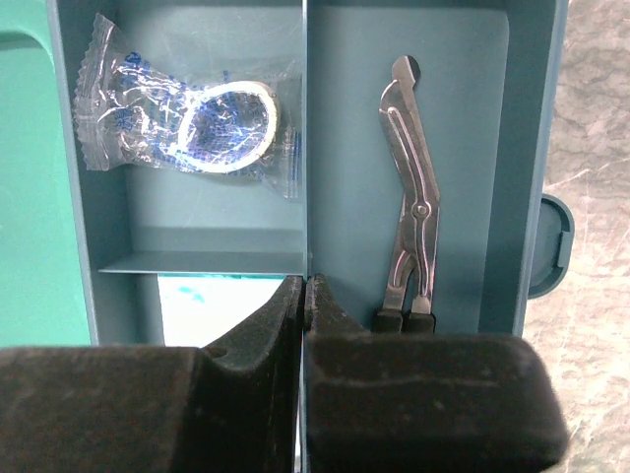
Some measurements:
Prompt: the camera and the spot at pixel 48,40 more than 7 cm apart?
Response: Yes

Prompt: the camera and the spot at pixel 190,286 more than 11 cm apart?
Response: Yes

Prompt: the camera and the spot at pixel 105,77 more than 6 cm apart?
Response: Yes

Prompt: the camera and the spot at pixel 351,238 more than 12 cm apart?
Response: Yes

Prompt: the camera and the spot at pixel 528,74 more than 5.4 cm apart?
Response: Yes

Prompt: the camera and the spot at pixel 572,192 more than 40 cm apart?
Response: No

Prompt: Straight-line distance, the spot at pixel 598,90 to the spot at pixel 190,286? Answer in cm. Leave out the unit.
Response: 29.2

